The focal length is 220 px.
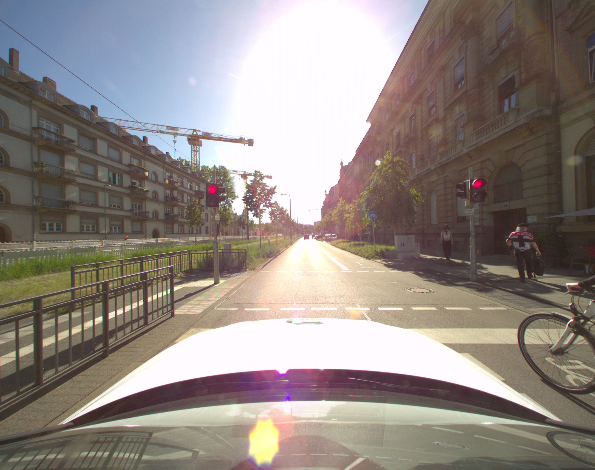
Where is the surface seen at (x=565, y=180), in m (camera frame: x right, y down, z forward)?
(10.66, -2.11, 9.01)

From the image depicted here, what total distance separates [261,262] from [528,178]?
43.6ft

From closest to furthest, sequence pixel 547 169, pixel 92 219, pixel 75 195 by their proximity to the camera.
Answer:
pixel 547 169, pixel 75 195, pixel 92 219

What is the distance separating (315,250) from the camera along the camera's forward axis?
23.2 meters

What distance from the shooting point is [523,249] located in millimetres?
6650

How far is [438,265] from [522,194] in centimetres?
580

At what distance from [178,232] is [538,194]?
48.5 meters

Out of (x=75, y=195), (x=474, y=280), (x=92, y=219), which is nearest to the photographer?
(x=474, y=280)

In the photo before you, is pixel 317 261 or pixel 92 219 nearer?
pixel 317 261

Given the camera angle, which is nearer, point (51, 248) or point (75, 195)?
point (51, 248)

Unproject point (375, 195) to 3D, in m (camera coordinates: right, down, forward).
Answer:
(5.44, -2.75, 16.36)

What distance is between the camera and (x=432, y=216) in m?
19.1

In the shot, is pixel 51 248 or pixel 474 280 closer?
pixel 474 280

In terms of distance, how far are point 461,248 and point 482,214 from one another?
10.1 ft

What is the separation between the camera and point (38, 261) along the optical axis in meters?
10.7

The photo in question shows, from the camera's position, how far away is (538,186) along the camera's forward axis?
9895 millimetres

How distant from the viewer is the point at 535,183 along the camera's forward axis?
993 cm

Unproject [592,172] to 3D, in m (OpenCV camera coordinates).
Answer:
(11.42, -2.40, 8.76)

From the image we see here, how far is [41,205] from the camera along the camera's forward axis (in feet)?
69.6

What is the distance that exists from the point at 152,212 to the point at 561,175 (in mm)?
44833

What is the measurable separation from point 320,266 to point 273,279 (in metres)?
3.84

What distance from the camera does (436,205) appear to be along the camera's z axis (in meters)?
18.3

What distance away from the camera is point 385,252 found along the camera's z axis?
47.1ft
